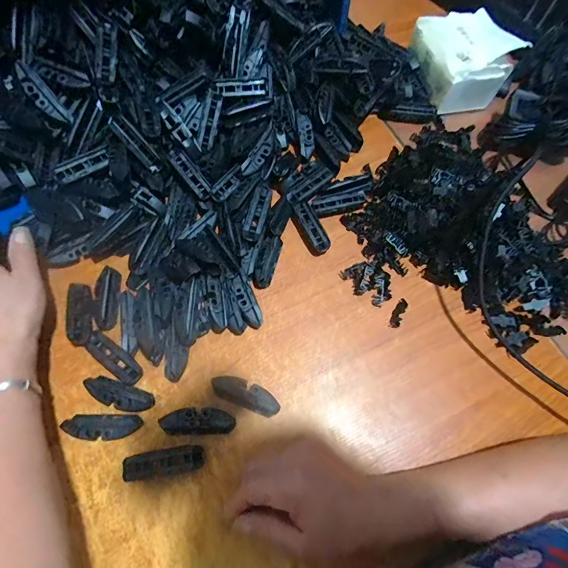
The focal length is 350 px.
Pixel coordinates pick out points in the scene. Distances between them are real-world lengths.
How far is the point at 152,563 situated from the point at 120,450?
9.9cm

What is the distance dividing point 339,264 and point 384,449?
0.669 feet

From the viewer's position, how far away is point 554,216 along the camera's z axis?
0.462 meters

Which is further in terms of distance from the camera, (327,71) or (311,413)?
(327,71)

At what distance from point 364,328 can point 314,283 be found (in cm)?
7.8

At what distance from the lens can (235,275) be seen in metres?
0.393

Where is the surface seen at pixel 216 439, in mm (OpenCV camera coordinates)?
(-66, 152, 344)

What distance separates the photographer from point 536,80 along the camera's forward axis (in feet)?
1.745

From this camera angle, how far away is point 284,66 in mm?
473

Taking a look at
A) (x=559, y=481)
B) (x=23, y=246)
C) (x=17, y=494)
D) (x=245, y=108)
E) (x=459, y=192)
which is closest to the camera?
(x=17, y=494)

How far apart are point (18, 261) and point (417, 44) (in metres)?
0.598

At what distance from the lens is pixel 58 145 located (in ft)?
1.330

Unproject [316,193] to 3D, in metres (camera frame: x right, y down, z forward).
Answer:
(0.042, -0.116, 0.450)

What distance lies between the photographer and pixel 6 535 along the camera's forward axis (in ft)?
0.724

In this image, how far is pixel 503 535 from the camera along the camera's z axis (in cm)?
28.0

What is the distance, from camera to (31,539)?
0.224m

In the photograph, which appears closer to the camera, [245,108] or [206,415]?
[206,415]

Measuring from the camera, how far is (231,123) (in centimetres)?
45.1

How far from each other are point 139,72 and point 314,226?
28.8 cm

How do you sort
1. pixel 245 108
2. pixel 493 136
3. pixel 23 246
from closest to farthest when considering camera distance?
1. pixel 23 246
2. pixel 245 108
3. pixel 493 136

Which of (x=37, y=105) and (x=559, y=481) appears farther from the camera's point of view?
(x=37, y=105)

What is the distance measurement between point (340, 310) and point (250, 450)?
6.87 inches

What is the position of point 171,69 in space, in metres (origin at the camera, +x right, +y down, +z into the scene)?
(-0.143, -0.274, 0.448)
